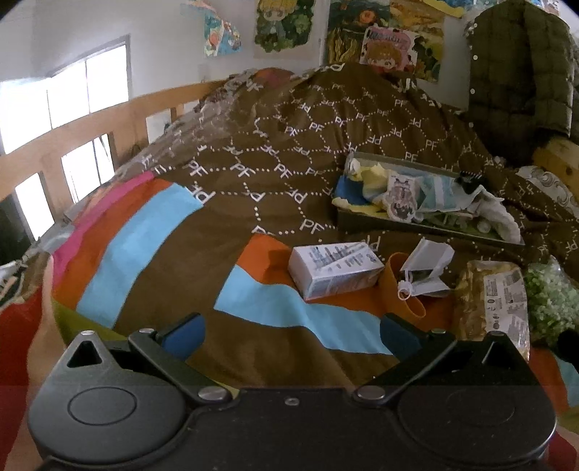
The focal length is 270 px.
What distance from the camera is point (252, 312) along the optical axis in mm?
258

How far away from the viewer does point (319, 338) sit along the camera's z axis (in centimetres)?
25.6

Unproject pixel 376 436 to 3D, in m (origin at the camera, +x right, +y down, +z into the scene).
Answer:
(0.017, 0.038, 0.044)

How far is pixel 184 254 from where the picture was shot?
26.1 cm

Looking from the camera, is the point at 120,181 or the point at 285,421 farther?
the point at 120,181

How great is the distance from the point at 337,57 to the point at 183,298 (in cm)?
118.8

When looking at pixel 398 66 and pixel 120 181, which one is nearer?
pixel 120 181

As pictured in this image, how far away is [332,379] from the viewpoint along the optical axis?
0.207 metres

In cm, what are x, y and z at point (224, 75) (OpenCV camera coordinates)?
(-32.7, -83.9, 106.9)

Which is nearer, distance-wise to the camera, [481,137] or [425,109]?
[425,109]

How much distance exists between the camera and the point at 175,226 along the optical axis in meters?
0.277

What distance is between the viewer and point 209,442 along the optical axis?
42 millimetres

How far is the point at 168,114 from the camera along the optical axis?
0.638 m

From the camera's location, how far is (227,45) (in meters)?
0.932

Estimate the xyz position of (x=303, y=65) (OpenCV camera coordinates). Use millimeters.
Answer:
(47, -828, 1006)

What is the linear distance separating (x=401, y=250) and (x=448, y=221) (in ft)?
0.473

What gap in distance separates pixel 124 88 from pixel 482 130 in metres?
1.760

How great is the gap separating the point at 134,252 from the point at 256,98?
71.6 centimetres

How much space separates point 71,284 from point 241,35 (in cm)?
126.6

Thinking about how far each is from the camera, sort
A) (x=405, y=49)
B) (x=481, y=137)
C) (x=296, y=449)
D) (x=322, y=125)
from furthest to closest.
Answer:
1. (x=405, y=49)
2. (x=481, y=137)
3. (x=322, y=125)
4. (x=296, y=449)

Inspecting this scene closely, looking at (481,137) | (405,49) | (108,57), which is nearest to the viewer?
(481,137)

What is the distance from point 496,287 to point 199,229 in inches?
15.06

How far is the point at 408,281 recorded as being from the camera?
29.9cm
